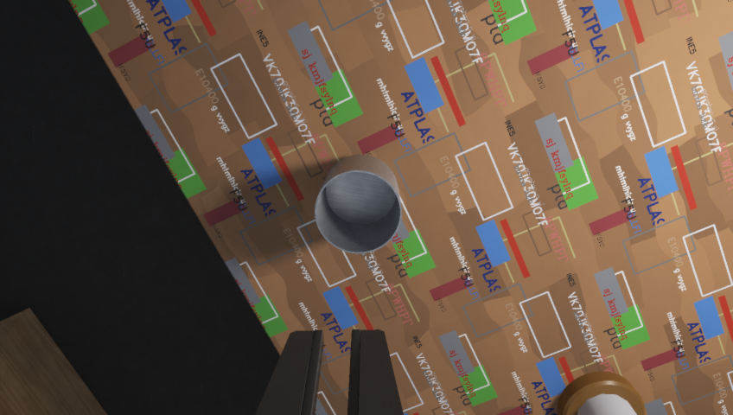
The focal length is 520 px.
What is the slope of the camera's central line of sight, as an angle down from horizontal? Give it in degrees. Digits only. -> 73
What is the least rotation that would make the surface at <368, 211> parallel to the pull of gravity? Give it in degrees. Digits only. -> 90
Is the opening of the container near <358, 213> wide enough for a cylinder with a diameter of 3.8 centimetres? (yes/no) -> Yes
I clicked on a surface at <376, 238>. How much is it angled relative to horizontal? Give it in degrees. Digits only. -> 90
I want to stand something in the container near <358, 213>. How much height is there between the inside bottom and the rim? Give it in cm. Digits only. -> 7.3
